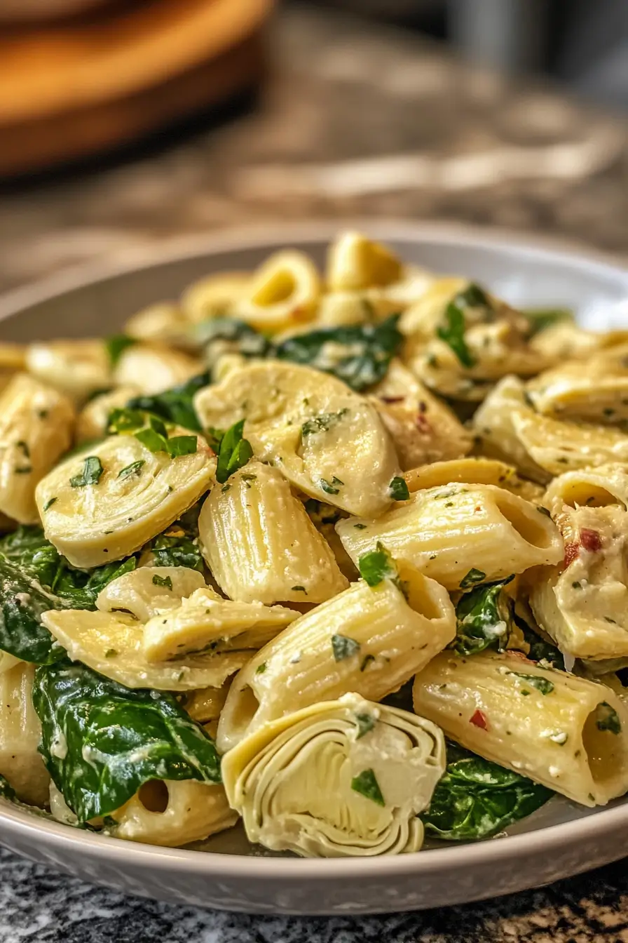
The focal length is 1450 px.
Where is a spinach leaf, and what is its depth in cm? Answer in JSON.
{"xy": [114, 739], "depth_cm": 23.6}
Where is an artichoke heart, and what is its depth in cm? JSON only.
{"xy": [337, 779], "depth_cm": 23.1}
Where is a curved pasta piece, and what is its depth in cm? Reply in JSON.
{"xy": [340, 652], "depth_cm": 23.5}
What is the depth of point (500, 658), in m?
0.246
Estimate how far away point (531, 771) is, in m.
0.235
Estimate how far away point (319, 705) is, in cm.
23.0
